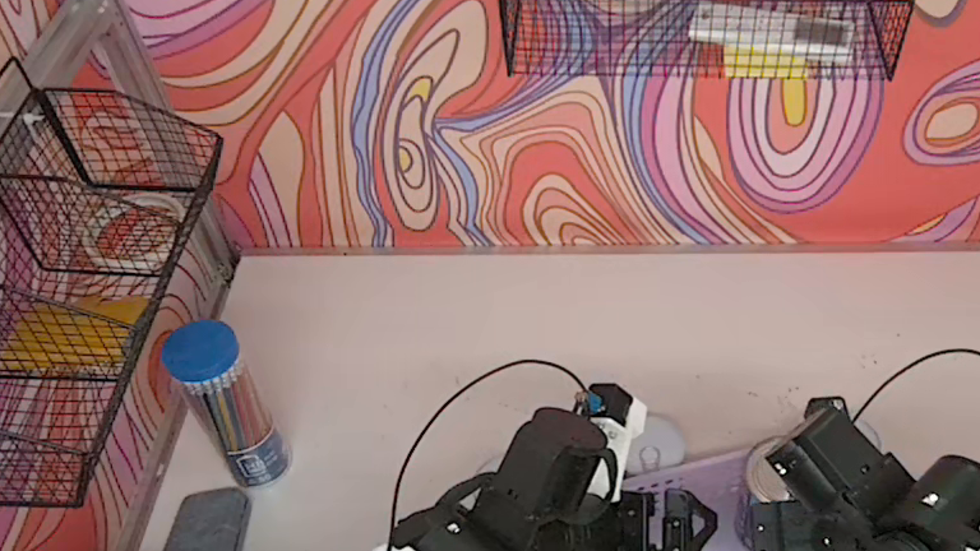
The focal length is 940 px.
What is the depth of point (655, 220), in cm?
123.9
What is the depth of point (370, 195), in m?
1.20
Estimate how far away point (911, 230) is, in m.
1.25
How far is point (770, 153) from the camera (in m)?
1.16
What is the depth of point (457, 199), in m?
1.21
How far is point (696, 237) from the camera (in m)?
1.27
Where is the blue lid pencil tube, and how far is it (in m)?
(260, 454), 0.971 m
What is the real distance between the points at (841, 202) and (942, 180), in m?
0.13
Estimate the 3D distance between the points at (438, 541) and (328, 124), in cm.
68.6
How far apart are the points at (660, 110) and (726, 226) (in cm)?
20.8
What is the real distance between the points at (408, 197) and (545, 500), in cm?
67.5
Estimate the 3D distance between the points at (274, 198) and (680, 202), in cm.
52.1
